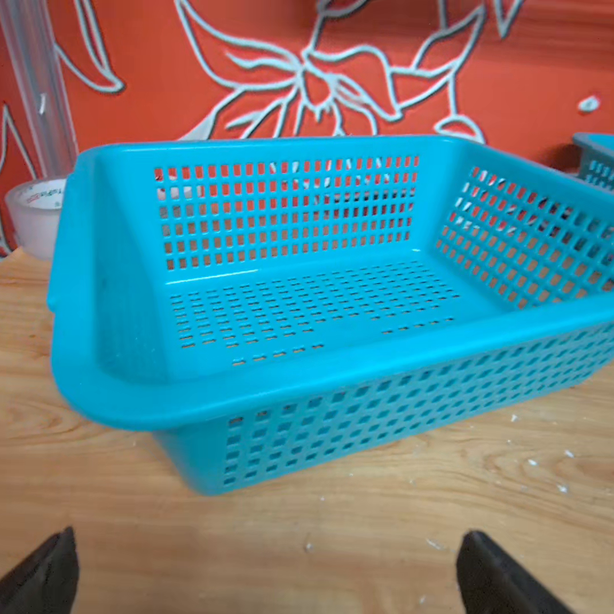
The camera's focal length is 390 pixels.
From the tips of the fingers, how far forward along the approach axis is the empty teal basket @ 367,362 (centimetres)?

The empty teal basket @ 367,362 is 4.5 cm ahead.

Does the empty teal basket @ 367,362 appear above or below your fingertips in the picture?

The empty teal basket @ 367,362 appears above the fingertips in the picture.

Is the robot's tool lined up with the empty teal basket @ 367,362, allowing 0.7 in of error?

No

